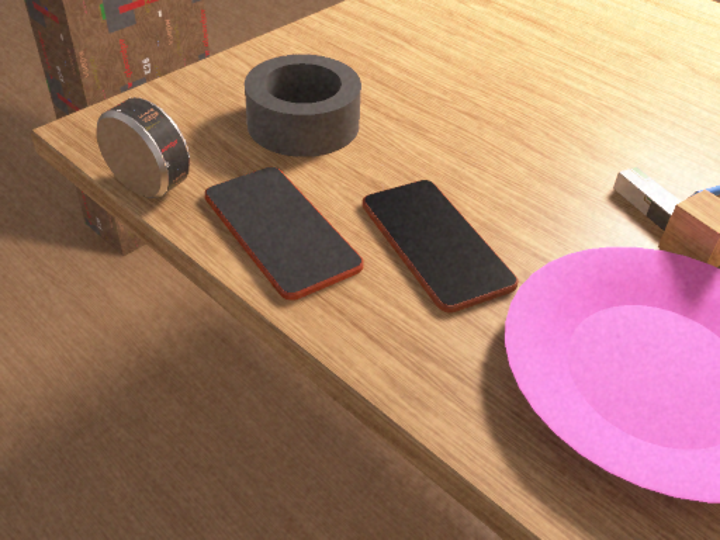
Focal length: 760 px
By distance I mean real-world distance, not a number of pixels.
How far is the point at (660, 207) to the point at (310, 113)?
~0.329 meters

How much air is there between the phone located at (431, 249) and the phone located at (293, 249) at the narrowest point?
~0.032 meters

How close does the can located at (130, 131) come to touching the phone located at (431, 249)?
~0.155 meters

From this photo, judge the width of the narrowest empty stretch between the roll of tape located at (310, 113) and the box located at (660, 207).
~0.256 meters

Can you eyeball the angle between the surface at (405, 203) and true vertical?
~90 deg

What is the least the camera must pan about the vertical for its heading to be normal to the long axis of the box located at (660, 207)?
~63 deg

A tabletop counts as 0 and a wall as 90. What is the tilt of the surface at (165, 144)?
~58 deg

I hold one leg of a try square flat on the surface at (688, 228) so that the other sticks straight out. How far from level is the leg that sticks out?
~0 deg

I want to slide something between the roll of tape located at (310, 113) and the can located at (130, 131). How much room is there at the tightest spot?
~0.094 meters

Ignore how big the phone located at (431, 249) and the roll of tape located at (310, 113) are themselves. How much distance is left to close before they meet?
~0.080 meters

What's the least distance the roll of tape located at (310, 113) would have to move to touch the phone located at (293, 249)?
~0.030 meters

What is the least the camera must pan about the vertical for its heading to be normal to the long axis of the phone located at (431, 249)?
~64 deg

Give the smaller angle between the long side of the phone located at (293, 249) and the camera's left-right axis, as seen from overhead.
~57 deg

